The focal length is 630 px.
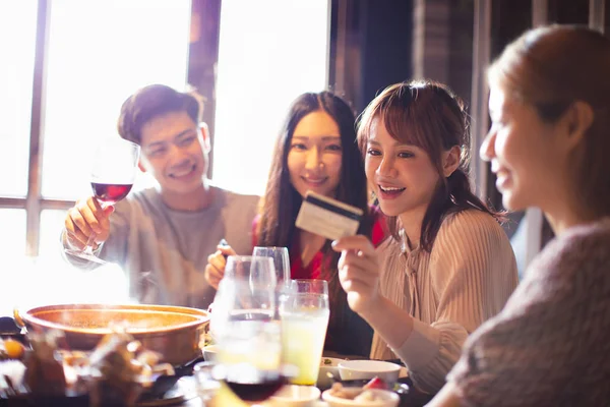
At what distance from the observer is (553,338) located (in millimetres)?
801

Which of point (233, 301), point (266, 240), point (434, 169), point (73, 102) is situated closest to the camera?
point (233, 301)

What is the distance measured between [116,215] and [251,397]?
1.79 metres

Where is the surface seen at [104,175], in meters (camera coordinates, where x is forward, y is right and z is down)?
(1.68, -0.54, -0.07)

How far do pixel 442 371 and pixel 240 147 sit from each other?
2510 millimetres

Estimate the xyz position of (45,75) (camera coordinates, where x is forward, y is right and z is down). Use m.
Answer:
(3.23, -1.33, -0.65)

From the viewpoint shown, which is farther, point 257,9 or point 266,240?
point 257,9

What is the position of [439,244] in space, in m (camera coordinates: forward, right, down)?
(1.56, 0.33, 0.10)

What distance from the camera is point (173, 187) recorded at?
256 centimetres

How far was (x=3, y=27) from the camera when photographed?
10.6 feet

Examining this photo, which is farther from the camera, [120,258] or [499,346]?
[120,258]

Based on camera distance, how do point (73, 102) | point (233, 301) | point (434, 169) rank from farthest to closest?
point (73, 102) > point (434, 169) > point (233, 301)

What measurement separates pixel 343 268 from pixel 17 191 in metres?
2.60

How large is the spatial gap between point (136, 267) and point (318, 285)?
146 centimetres

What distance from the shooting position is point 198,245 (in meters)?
2.65

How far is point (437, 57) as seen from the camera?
3604 mm

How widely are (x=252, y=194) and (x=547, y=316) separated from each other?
2103mm

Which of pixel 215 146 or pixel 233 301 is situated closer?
pixel 233 301

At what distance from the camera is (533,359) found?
809 millimetres

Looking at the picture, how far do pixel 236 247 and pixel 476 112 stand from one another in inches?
68.2

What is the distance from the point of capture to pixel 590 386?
31.9 inches

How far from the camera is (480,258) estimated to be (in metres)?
1.49

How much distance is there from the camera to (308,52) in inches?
150
